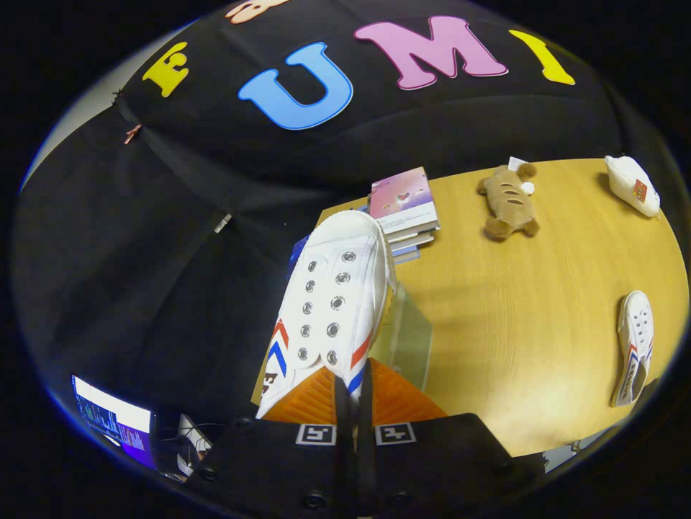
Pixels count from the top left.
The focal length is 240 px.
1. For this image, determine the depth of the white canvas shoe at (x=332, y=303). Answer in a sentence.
Seen from the camera, the white canvas shoe at (x=332, y=303) lies at a depth of 143 mm.
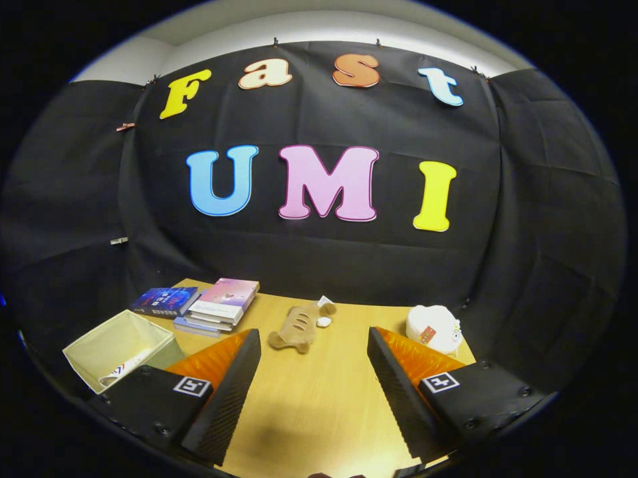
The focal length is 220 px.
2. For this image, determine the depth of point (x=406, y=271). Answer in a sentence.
Seen from the camera, point (x=406, y=271) lies at a depth of 835 mm.
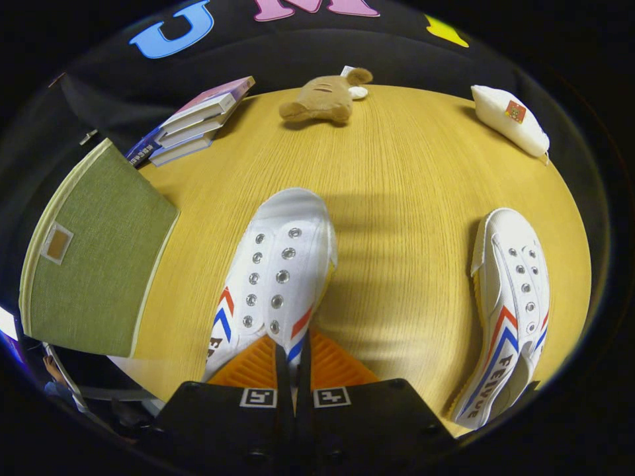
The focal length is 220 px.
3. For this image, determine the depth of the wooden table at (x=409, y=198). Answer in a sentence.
Seen from the camera, the wooden table at (x=409, y=198) lies at a depth of 223 mm.
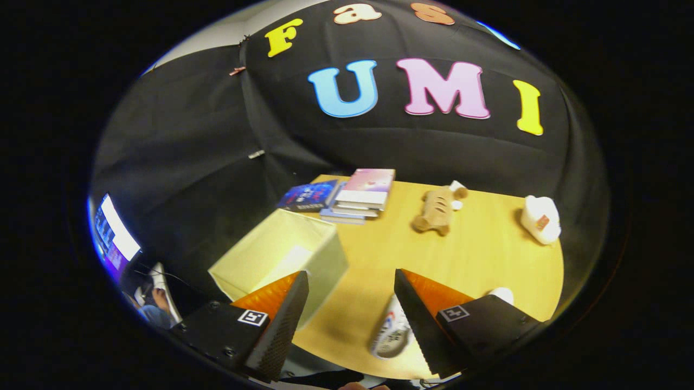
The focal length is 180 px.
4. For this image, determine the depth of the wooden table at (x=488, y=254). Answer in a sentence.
Seen from the camera, the wooden table at (x=488, y=254) lies at a depth of 364 mm.
